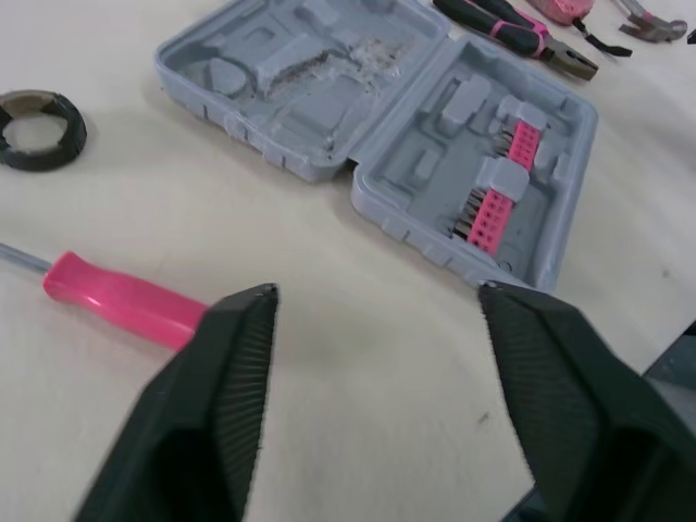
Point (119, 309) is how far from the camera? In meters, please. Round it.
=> 0.16 meters
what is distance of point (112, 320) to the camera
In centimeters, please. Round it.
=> 17 centimeters
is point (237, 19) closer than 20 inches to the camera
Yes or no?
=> yes
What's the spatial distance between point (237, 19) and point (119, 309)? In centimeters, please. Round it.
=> 21 centimeters
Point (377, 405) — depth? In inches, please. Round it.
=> 7 inches
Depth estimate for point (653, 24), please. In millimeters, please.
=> 450 millimeters
